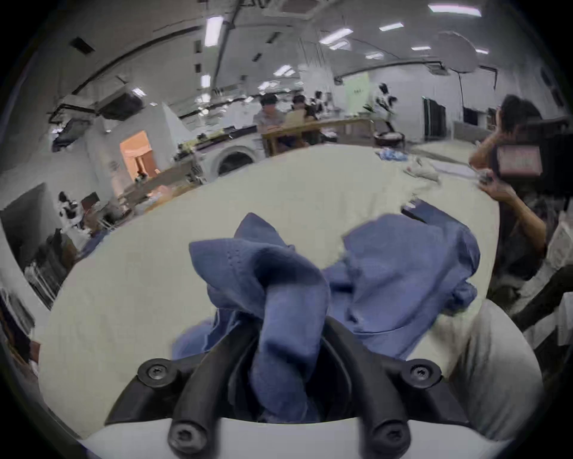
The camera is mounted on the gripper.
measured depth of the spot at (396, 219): 23 centimeters
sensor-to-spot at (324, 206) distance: 37 centimeters
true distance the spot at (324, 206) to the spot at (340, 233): 11 centimeters
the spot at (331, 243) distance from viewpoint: 27 centimeters
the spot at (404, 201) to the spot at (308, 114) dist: 234 centimeters
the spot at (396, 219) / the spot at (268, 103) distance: 228 centimeters
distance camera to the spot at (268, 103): 179 centimeters
